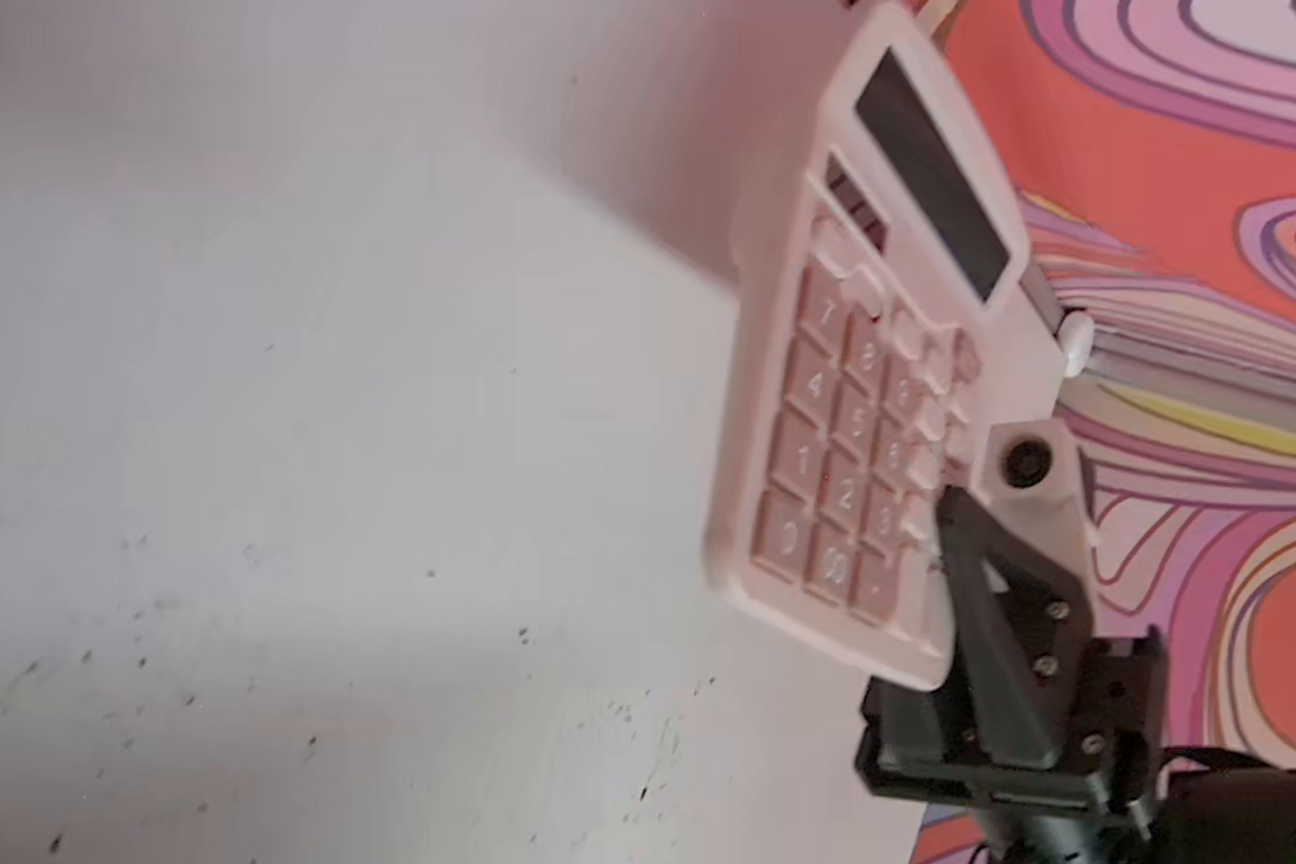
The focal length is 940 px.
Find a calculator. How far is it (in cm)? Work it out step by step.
Position in the image: (900, 352)
Opposite edges: (769, 620), (972, 111)
Apparent size = √((972 − 769)² + (620 − 111)²) = 548 px
Actual size ≈ 15.1 cm
Distance from the camera = focal length × actual size ÷ apparent size = 940 × 15.1 ÷ 548 = 25.9 cm
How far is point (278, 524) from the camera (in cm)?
18.2
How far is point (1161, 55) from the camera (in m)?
0.356
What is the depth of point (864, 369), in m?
0.249
